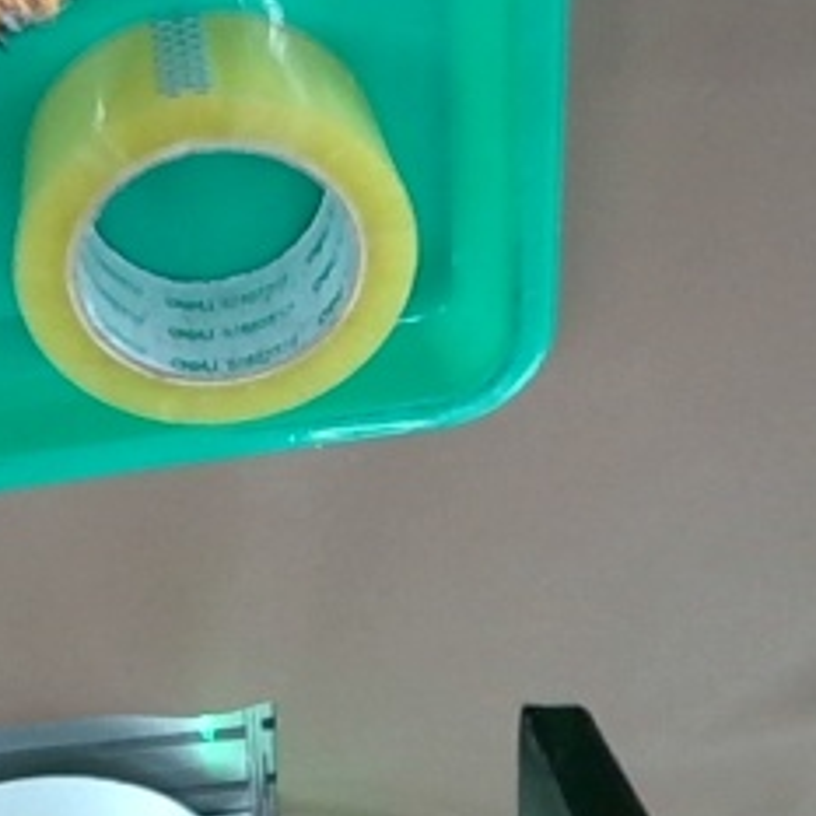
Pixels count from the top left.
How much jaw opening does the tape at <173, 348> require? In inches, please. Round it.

4

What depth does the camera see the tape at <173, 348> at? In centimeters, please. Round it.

40

